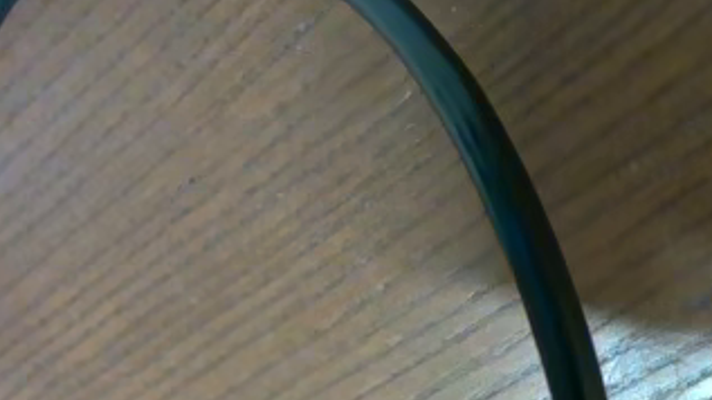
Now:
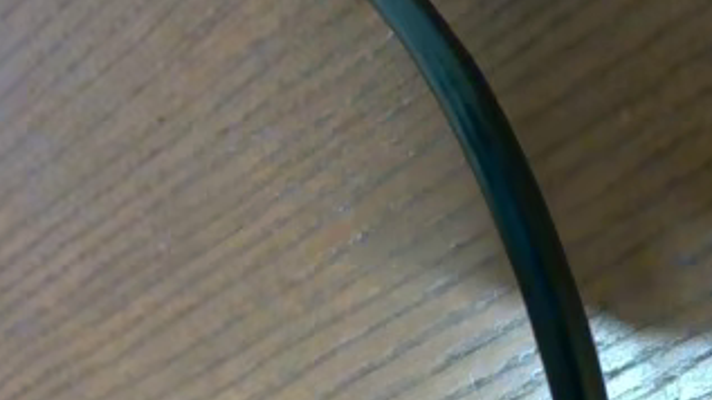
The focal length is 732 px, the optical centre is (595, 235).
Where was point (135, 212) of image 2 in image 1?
[168, 268]
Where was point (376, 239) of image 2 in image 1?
[397, 289]
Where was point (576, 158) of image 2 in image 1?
[587, 209]
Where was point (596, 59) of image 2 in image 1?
[604, 114]
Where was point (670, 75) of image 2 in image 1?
[675, 128]
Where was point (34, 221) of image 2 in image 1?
[73, 278]
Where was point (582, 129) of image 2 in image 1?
[593, 181]
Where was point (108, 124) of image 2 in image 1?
[143, 185]
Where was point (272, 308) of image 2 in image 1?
[299, 358]
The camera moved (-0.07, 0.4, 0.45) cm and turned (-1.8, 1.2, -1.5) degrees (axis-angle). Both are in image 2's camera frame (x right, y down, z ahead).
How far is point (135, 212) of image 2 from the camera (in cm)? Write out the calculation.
In image 1: (168, 268)
Lens distortion: small
With the camera's turn undone = (168, 268) rotated by (1.8, -1.2, 1.5) degrees = (147, 234)
Shift in y = 234 - 212 = 22 px
Pixels from centre = 234 - 235 = -1 px
Depth = (focal length · move down - pixels from centre · move ahead) / shift = (732 · 0.4 - (-1) · 0.45) / 22 = (292.8 - (-0.45)) / 22 = 293.25 / 22 = 13.3 cm
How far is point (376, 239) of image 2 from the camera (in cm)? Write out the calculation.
In image 1: (397, 289)
Lens distortion: small
With the camera's turn undone = (397, 289) rotated by (1.8, -1.2, 1.5) degrees = (380, 261)
Shift in y = 261 - 239 = 22 px
Pixels from centre = 261 - 235 = 26 px
Depth = (focal length · move down - pixels from centre · move ahead) / shift = (732 · 0.4 - 26 · 0.45) / 22 = (292.8 - 11.7) / 22 = 281.1 / 22 = 12.8 cm
